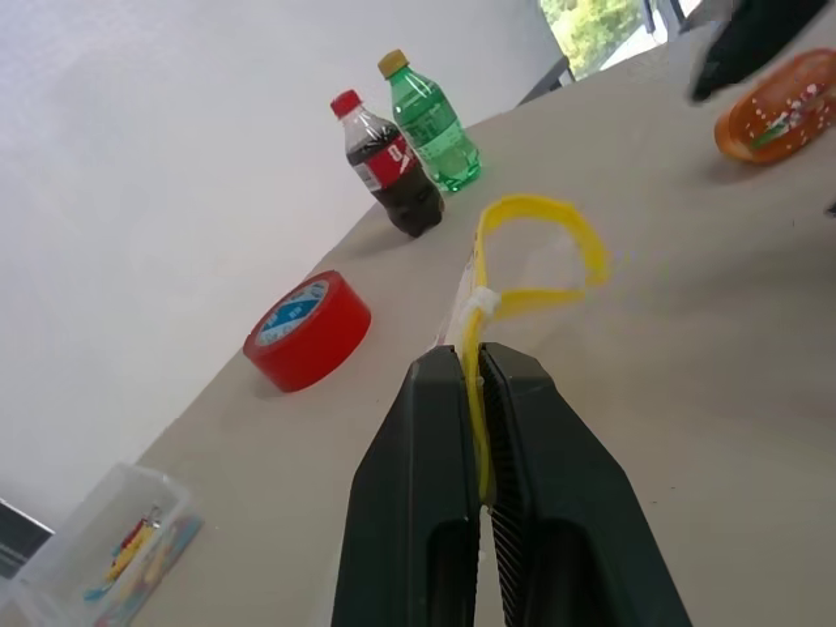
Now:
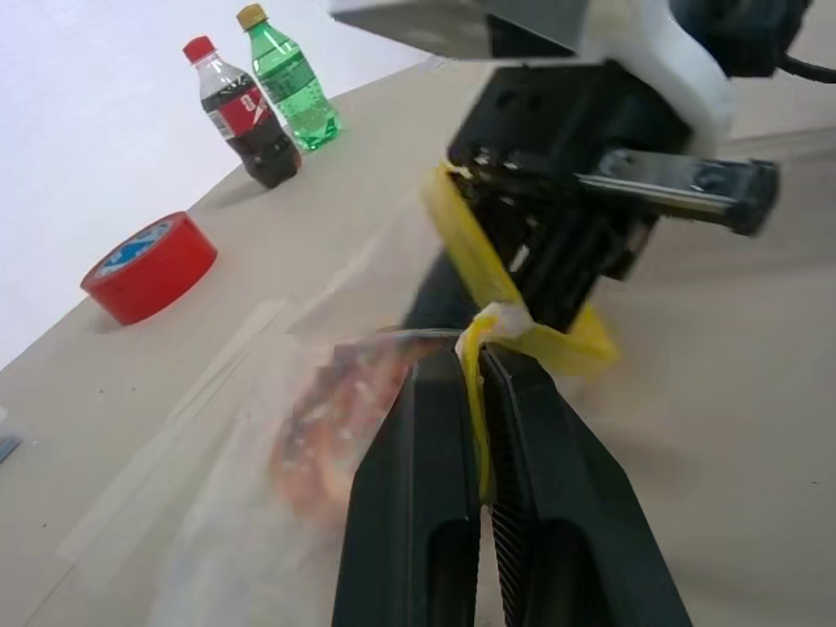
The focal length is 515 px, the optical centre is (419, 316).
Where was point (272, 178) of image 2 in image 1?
[416, 227]
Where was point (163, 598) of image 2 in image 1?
out of view
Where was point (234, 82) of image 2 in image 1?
[379, 133]
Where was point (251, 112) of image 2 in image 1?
[398, 162]
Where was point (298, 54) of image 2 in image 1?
[440, 95]
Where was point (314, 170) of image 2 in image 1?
[461, 216]
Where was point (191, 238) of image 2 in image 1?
[347, 301]
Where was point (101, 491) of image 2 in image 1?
[301, 611]
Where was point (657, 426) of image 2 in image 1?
out of view
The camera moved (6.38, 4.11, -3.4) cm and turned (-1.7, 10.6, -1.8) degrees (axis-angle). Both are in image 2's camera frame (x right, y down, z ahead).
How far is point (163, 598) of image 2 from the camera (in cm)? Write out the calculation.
Match in image 1: out of view, so can't triangulate
Estimated depth ≈ 19.2 cm
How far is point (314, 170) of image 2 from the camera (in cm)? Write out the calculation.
Match in image 1: (461, 216)
Lens distortion: small
Corrected for the turn = (461, 216) rotated by (1.7, -10.6, 1.8) degrees = (369, 200)
Parallax in x = 369 - 314 = 55 px
Pixels from centre = 369 - 419 = -50 px
Depth = (focal length · move right - pixels from centre · move ahead) / parallax = (515 · 6.38 - (-50) · (-3.4)) / 55 = (3285.7 - 170) / 55 = 3115.7 / 55 = 56.6 cm
